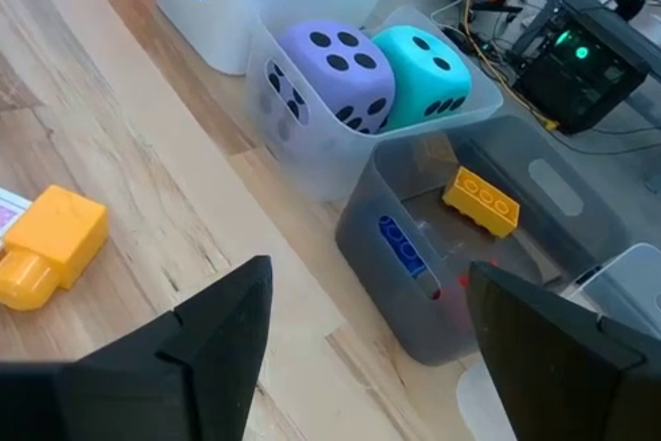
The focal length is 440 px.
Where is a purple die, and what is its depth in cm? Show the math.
Position in the image: (339, 60)
Edges: (309, 21), (385, 118)
Apparent size = √((385 - 309)² + (118 - 21)²) = 123 px
Actual size ≈ 9.3 cm
Depth = focal length · actual size / apparent size = 440 · 9.3 / 123 = 33.3 cm
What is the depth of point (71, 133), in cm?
28.9
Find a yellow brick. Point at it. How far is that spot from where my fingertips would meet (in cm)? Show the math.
Where the fingertips would meet: at (373, 277), depth ≈ 10.9 cm
Yellow brick: at (471, 193), depth ≈ 37.2 cm
Forward = object depth - fingertip depth = 37.2 - 10.9 = 26.3 cm
Right of the fingertips ≈ 10.8 cm
Down from the fingertips ≈ -2.6 cm
Total distance = √(forward² + right² + down²) = √(26.3² + 10.8² + (-2.6)²) = 28.5 cm
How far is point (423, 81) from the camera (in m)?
0.348
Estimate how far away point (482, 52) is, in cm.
281.2
